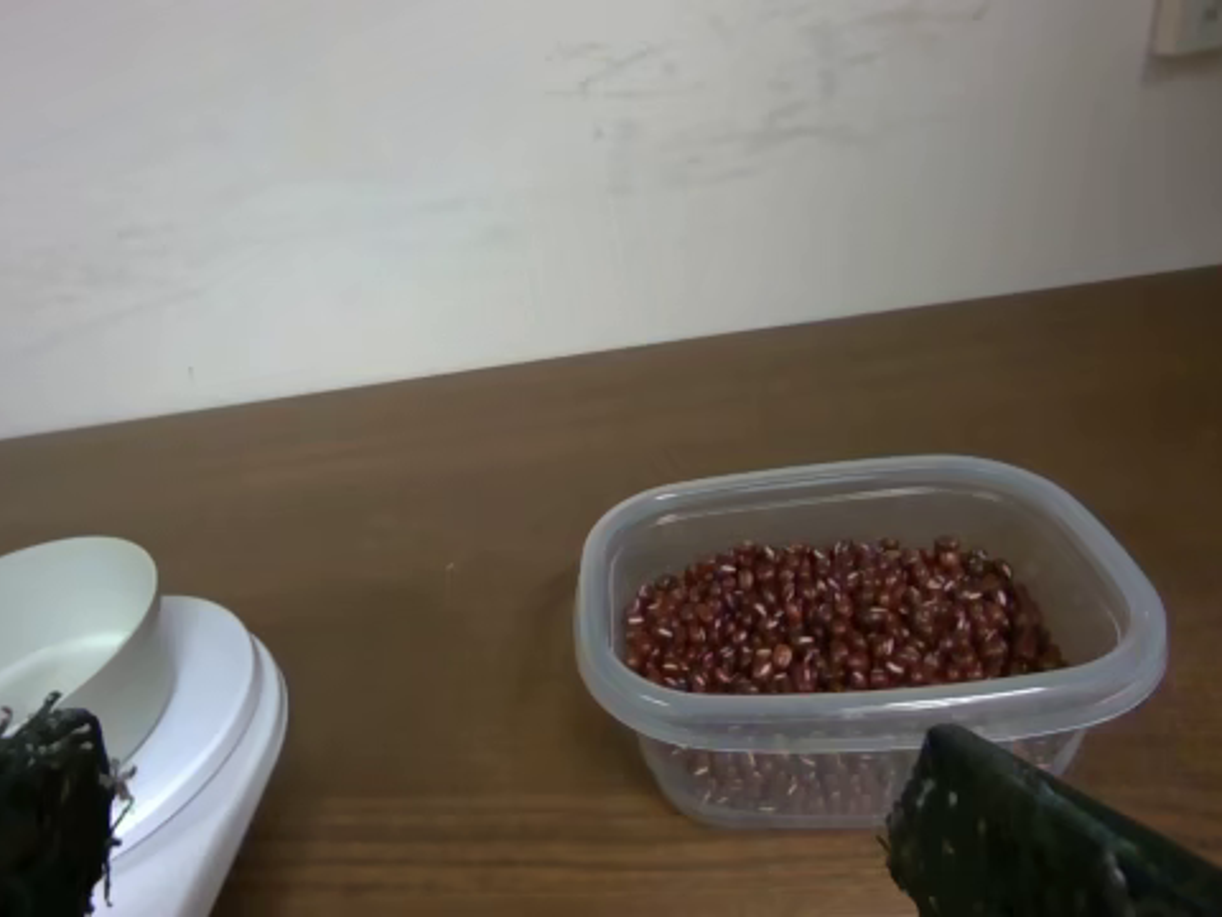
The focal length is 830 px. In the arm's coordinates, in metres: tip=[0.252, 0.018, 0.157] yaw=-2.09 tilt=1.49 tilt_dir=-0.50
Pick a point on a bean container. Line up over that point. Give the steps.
Bean container: at (765, 760)
Going straight down, the gripper lands: below the picture
Offset right in the picture ≈ 0.045 m
Offset up in the picture ≈ 0.094 m
Picture right, in the arm's axes = (cos(yaw), sin(yaw)) = (cos(-2.09), sin(-2.09)) = (-0.496, -0.868)
Picture up, in the arm's axes = (-sin(yaw), cos(yaw)) = (0.868, -0.496)
Move = offset right × picture right + offset up × picture up = 0.045 × (-0.496, -0.868) + 0.094 × (0.868, -0.496) = (0.059, -0.086) m
Goal = tip + move = (0.252, 0.018) + (0.059, -0.086) = (0.311, -0.068) m
Distance to move = √(0.059² + (-0.086)²) = 0.104 m
Lined up before the move (within 0.02 m)? 0.104 ≥ 0.02, so no
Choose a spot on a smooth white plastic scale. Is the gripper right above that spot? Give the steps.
Smooth white plastic scale: at (204, 760)
Going straight down, the gripper lands: below the picture
Offset right in the picture ≈ -0.137 m
Offset up in the picture ≈ 0.131 m
Picture right, in the arm's axes = (cos(yaw), sin(yaw)) = (cos(-2.09), sin(-2.09)) = (-0.496, -0.868)
Picture up, in the arm's axes = (-sin(yaw), cos(yaw)) = (0.868, -0.496)
Move = offset right × picture right + offset up × picture up = -0.137 × (-0.496, -0.868) + 0.131 × (0.868, -0.496) = (0.182, 0.054) m
Goal = tip + move = (0.252, 0.018) + (0.182, 0.054) = (0.434, 0.072) m
Distance to move = √(0.182² + 0.054²) = 0.190 m
Lined up (within 0.02 m)? 0.190 ≥ 0.02, so no
